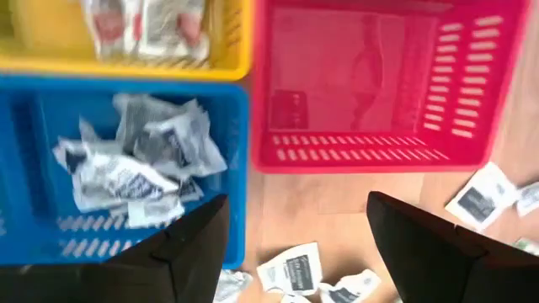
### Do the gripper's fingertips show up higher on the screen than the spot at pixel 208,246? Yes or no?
Yes.

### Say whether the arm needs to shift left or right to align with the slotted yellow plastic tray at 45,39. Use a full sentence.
With the gripper as reference, the slotted yellow plastic tray at 45,39 sits to the left.

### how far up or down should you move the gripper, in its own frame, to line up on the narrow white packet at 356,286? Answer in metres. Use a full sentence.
The up/down move of the end effector in its own frame that lines it up with the narrow white packet at 356,286 is 0.158 m down.

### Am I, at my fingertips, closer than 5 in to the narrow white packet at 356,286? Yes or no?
No.

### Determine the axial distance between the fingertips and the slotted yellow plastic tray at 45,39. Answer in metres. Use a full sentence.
Along where the gripper points, the separation between its tips and the slotted yellow plastic tray at 45,39 is 0.079 m.

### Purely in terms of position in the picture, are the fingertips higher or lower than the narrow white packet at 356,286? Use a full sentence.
The fingertips are higher in the picture.

